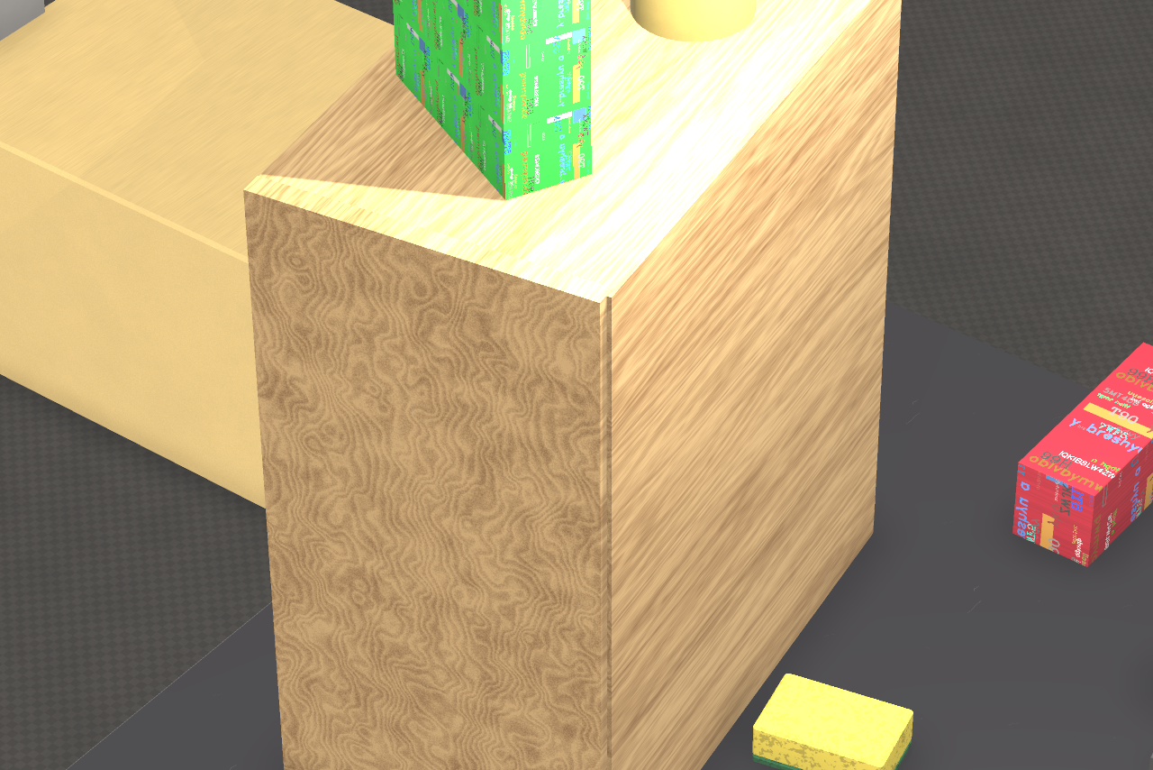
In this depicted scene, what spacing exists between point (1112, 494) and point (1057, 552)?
0.07 meters

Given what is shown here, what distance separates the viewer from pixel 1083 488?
309.4 centimetres

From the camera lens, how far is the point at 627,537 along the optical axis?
8.795 feet

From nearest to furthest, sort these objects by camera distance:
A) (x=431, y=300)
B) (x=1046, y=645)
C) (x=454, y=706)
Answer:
(x=431, y=300)
(x=454, y=706)
(x=1046, y=645)

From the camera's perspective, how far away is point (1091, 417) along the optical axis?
10.376ft

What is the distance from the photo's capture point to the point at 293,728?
2.92m

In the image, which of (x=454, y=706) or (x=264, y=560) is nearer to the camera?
(x=454, y=706)

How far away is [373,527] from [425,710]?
159mm

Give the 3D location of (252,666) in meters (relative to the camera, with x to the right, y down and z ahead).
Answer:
(-0.247, 0.214, 3.049)

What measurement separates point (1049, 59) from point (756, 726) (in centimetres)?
199.7

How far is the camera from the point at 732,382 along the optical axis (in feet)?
9.11

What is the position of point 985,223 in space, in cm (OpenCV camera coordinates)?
(46.2, -18.3, 452.6)

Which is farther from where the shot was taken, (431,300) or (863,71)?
(863,71)

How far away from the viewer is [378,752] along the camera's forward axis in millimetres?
2884

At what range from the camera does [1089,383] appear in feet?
14.09

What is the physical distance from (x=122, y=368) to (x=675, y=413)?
156.8 cm

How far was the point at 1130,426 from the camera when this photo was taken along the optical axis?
3153mm
